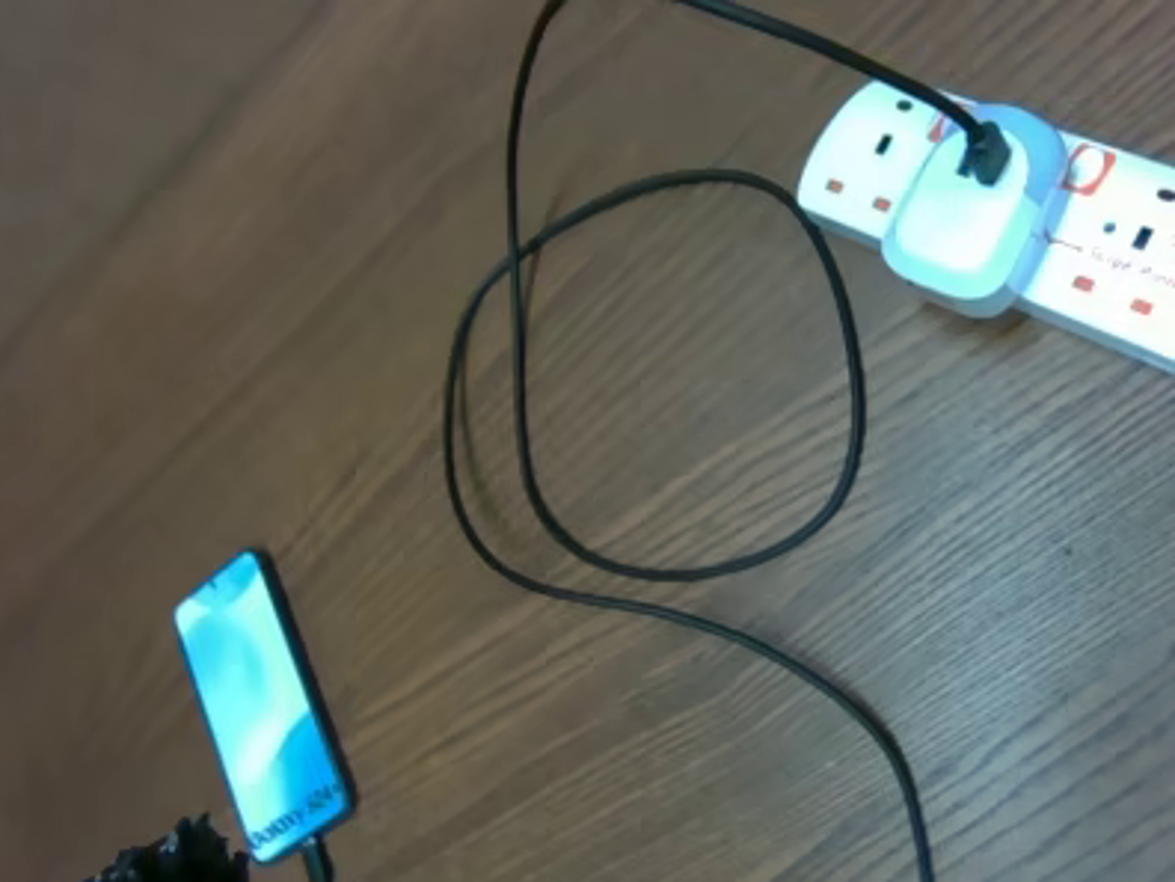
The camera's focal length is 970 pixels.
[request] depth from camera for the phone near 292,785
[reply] Looks like 49.9 cm.
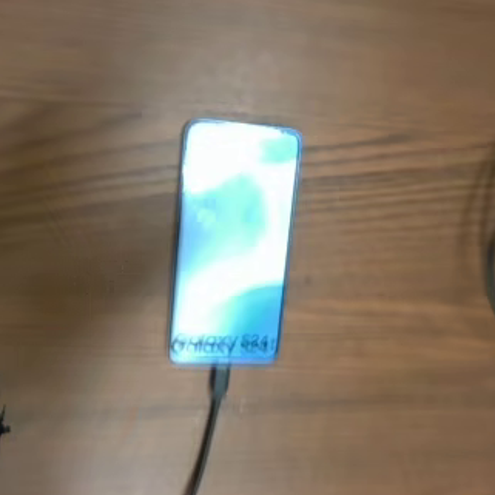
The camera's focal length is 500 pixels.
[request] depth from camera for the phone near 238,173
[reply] Looks like 31.7 cm.
